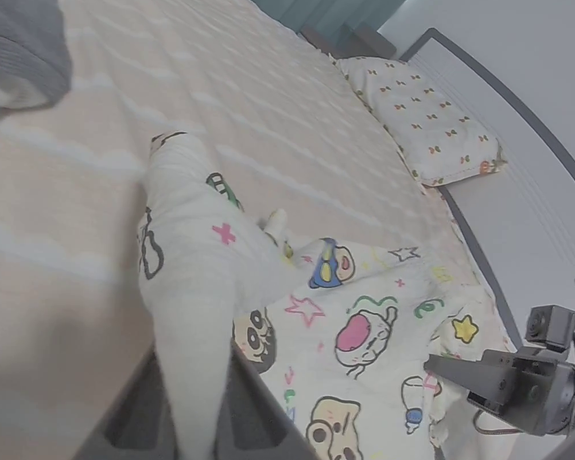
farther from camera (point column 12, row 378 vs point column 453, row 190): point column 453, row 190
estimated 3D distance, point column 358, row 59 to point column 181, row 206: 128.4 cm
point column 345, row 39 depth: 151.5 cm
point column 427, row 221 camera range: 66.3 cm
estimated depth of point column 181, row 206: 8.8 cm
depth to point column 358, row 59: 112.6 cm
